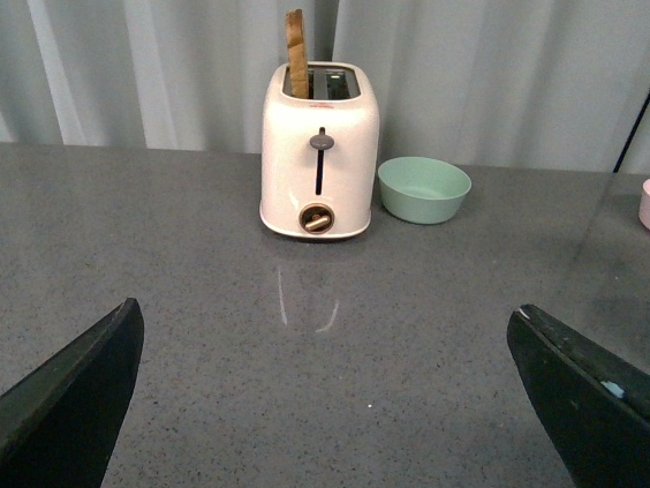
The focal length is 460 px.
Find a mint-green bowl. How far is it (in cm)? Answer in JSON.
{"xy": [438, 182], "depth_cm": 65.1}
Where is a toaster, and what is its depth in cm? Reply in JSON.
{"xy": [320, 139], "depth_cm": 46.0}
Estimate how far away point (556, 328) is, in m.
0.09
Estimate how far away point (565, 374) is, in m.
0.08
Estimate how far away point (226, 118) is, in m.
0.77
